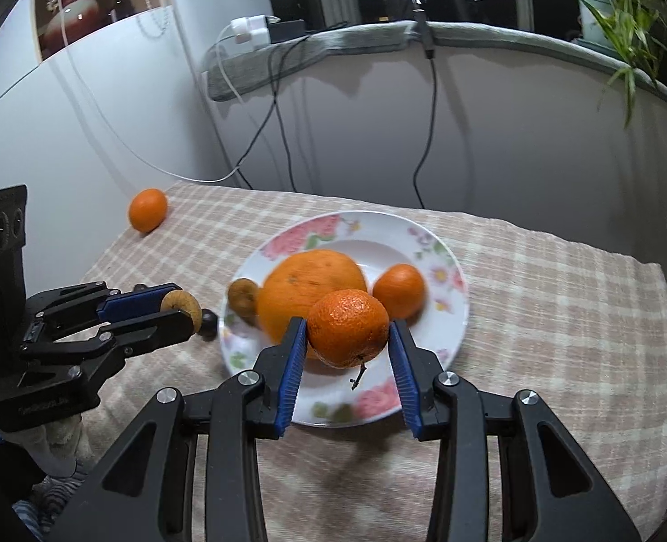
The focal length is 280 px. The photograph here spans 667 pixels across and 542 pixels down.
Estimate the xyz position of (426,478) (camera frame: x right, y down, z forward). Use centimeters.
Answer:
(5.2, 12.2, 12.1)

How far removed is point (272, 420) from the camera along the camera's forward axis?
0.219 feet

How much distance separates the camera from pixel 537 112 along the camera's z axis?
0.761ft

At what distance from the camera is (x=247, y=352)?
180 millimetres

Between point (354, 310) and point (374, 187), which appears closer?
point (354, 310)

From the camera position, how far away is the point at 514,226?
23.4cm

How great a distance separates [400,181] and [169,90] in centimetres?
50.1

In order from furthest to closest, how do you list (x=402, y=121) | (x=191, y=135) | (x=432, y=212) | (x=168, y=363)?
(x=191, y=135), (x=402, y=121), (x=432, y=212), (x=168, y=363)

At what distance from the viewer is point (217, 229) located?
0.330m

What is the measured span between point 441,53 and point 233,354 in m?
0.388

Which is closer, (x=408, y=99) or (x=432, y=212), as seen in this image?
(x=432, y=212)

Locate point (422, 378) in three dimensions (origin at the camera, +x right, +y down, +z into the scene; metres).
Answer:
(0.027, 0.034, 0.079)

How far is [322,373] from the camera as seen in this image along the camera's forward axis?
0.580ft

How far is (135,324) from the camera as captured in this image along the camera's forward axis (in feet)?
0.352

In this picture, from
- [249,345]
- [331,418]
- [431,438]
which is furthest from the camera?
[249,345]

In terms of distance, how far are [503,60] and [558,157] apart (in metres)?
0.150

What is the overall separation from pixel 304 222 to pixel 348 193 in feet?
0.941

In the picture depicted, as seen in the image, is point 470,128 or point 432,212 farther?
point 470,128

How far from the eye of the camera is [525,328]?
16.7 centimetres

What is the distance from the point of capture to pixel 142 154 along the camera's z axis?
16.14 inches

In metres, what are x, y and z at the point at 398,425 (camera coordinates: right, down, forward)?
(0.039, 0.096, 0.149)

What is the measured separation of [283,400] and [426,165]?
0.402m

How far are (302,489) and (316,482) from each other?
10 millimetres
